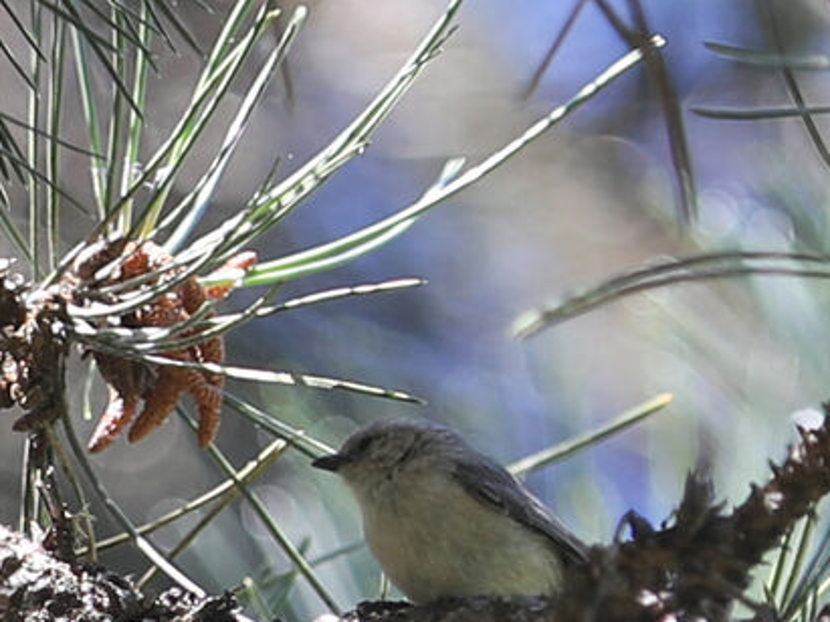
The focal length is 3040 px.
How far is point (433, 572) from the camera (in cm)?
69.8
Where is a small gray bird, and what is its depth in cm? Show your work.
Location: (449, 513)
Edges: (338, 451), (560, 580)
Apparent span = √((560 - 338)² + (580 - 451)²) = 257 px
True span ≈ 6.0 cm
Distance = focal length · true span / apparent span = 3040 · 6.0 / 257 = 71.0 cm
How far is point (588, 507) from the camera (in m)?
0.72
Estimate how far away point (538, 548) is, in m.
0.71
